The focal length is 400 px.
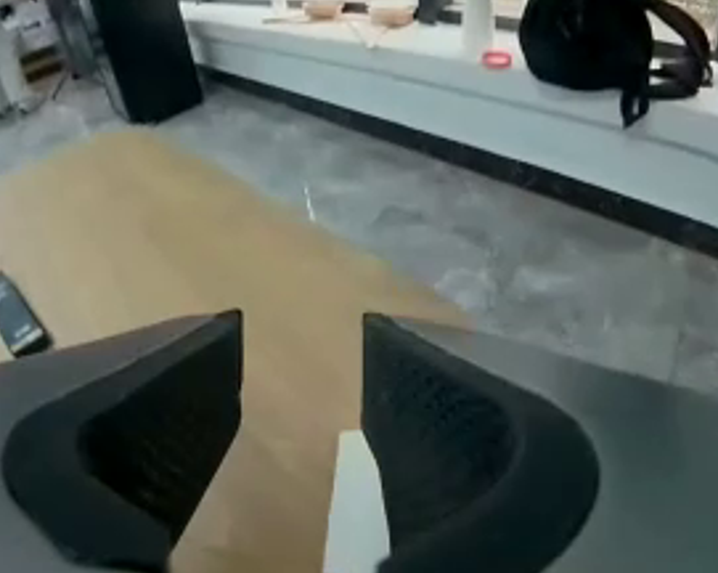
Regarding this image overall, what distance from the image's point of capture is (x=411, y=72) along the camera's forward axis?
1.077m

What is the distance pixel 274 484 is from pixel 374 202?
951mm

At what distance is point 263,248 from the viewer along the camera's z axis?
473mm

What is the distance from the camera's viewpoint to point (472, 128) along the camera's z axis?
1104mm

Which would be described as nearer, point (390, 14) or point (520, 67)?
point (520, 67)

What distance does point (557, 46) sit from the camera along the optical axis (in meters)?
0.730

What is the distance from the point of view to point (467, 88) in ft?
3.289

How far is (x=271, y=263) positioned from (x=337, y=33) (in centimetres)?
113.1

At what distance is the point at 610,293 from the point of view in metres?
0.905

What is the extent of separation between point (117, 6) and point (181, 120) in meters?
0.599

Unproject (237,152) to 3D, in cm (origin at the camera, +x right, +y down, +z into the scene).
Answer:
(-46.3, -48.7, 141.0)

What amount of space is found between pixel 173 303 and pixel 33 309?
0.191 meters

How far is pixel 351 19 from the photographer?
4.187ft

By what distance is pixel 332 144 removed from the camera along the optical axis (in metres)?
1.392

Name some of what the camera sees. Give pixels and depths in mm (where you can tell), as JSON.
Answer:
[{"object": "black backpack", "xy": [613, 51], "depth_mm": 675}, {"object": "paper", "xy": [356, 508]}]

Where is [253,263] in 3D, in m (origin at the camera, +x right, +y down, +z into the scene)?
(-0.121, -0.022, 0.459)

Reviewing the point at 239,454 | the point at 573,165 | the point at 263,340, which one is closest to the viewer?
the point at 239,454

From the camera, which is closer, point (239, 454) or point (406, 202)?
point (239, 454)
